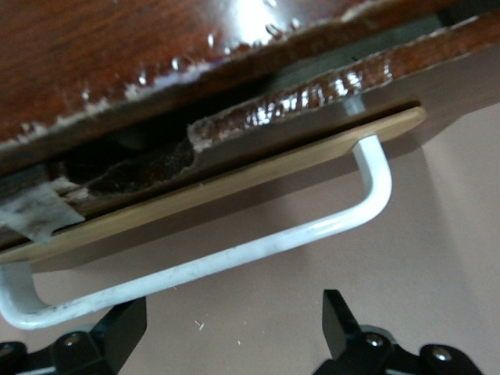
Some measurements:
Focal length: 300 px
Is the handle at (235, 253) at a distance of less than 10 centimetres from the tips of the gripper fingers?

yes

